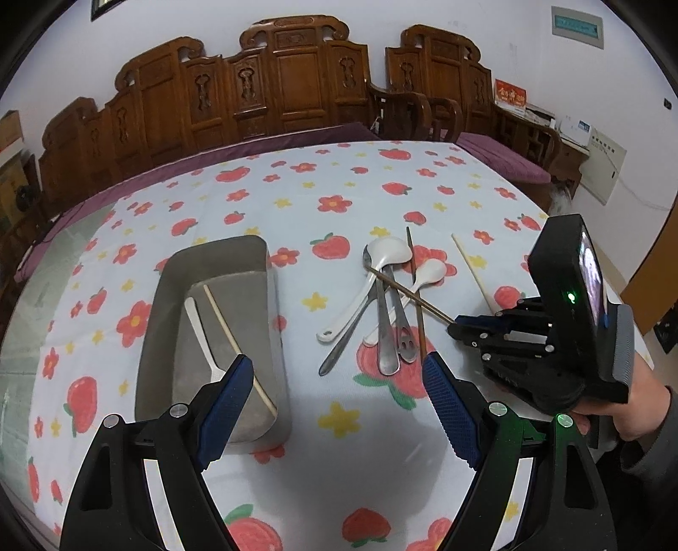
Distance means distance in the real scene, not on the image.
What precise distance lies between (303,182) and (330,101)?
2.950 feet

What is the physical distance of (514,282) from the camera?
29.1 cm

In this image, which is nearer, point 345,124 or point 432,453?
point 432,453

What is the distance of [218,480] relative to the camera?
0.506 ft

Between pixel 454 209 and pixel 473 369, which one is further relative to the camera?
pixel 454 209

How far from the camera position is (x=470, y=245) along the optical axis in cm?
33.8

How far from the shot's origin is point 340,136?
3.204 feet

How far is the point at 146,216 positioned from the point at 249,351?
1.401 ft

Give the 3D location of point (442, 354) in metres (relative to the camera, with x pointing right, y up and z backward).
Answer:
(0.100, -0.064, -0.231)

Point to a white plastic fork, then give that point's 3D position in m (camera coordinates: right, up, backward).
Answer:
[199,330], at (-0.146, -0.045, -0.244)

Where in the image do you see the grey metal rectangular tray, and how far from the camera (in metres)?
(220,276), 0.296 metres

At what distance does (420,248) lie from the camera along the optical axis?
0.332 meters

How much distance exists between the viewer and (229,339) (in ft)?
0.790

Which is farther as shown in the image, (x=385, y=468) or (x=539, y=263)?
(x=385, y=468)

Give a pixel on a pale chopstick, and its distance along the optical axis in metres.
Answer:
(237,343), 0.240 metres

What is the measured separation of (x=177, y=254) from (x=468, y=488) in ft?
1.208

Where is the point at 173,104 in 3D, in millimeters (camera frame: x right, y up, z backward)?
(-802, 895, -838)

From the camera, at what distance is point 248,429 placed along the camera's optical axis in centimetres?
18.8

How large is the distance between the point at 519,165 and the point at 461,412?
1.213m

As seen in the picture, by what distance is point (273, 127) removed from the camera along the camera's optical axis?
104.4 cm
